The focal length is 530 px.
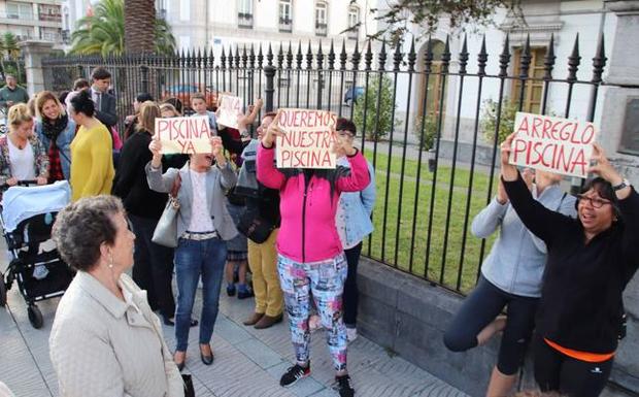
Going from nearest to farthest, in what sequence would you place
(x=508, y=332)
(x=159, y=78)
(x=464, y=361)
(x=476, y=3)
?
(x=508, y=332) → (x=464, y=361) → (x=476, y=3) → (x=159, y=78)

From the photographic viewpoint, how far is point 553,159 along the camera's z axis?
2826mm

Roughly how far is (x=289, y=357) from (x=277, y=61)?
291 cm

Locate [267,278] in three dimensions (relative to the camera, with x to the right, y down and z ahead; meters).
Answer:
(-0.47, 0.73, 4.84)

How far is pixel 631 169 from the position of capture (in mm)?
3051

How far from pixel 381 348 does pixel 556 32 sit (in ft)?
41.2

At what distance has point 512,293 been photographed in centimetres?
318

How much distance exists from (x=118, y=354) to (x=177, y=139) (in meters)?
1.98

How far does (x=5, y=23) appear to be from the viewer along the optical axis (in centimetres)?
6675

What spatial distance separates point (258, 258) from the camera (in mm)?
4898

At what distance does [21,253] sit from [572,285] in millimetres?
4576

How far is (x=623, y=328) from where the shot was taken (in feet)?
9.30

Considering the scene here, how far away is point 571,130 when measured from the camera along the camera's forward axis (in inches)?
108

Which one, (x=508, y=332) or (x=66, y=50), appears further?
(x=66, y=50)

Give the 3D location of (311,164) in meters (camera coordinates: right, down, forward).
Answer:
(-0.05, -0.23, 3.56)

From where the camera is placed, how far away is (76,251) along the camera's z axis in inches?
85.7

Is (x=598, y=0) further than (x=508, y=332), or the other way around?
(x=598, y=0)

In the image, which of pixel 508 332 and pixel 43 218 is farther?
pixel 43 218

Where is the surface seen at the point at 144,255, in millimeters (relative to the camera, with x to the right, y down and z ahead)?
(-1645, 534, 5027)

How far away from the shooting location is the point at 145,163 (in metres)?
4.59

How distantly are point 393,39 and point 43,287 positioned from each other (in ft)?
14.4

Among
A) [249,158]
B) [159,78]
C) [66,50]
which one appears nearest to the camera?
[249,158]

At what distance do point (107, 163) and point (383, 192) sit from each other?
519 cm
